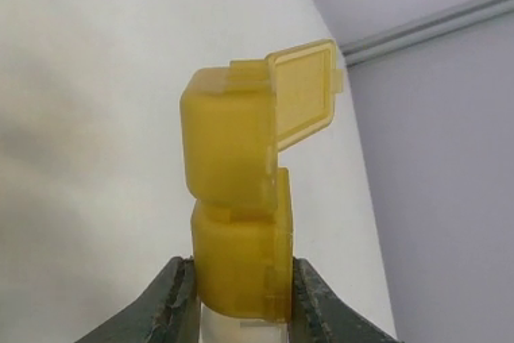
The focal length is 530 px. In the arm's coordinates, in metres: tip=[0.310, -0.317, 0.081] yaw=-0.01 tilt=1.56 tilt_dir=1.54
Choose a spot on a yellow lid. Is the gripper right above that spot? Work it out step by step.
Yellow lid: pixel (248, 110)
Spot straight below the gripper: (69, 308)
Gap right in the image ≈ -0.054 m (measured in the arm's xy plane; from this camera angle, the point appears right of the landing spot)
Gap up in the image ≈ -0.002 m
Image right, in the arm's axes = (cos(yaw), sin(yaw)) = (cos(-0.01), sin(-0.01)) = (1.000, -0.010)
Image up, in the arm's axes = (-sin(yaw), cos(yaw)) = (0.010, 1.000)
Move = gap right · image right + gap up · image up = -0.054 · (1.000, -0.010) + (-0.002) · (0.010, 1.000) = (-0.054, -0.001) m
New position = tip + move = (0.310, -0.317) + (-0.054, -0.001) = (0.256, -0.318) m
Length of the move = √((-0.054)² + (-0.001)²) = 0.054 m
Lined up (within 0.02 m)? 0.054 ≥ 0.02, so no
